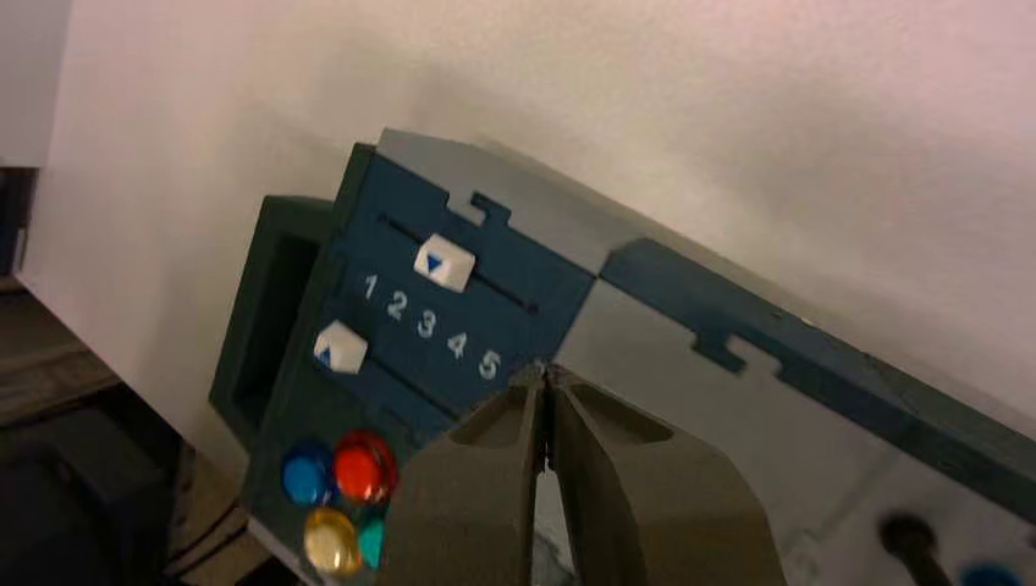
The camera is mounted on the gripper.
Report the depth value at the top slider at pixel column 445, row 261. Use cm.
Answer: I'd say 19 centimeters.
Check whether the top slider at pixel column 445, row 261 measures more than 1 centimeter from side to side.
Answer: yes
